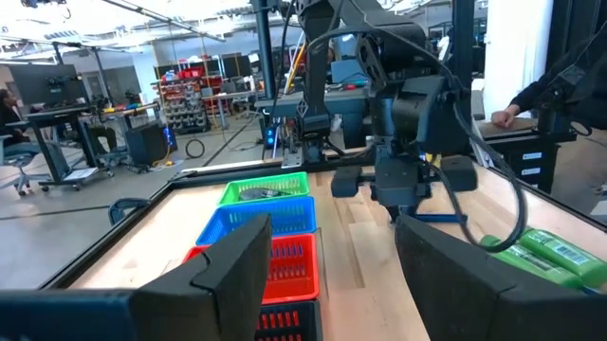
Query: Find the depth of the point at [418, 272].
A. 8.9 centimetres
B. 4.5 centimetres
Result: A. 8.9 centimetres
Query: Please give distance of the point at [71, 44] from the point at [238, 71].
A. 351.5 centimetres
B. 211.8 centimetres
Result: B. 211.8 centimetres
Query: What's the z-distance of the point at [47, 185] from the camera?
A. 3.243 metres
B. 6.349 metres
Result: A. 3.243 metres
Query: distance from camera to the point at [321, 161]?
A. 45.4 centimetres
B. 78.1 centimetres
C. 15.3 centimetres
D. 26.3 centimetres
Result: B. 78.1 centimetres
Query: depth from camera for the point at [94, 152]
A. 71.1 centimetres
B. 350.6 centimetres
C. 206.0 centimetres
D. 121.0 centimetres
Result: B. 350.6 centimetres
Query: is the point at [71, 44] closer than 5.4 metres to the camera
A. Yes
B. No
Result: A. Yes
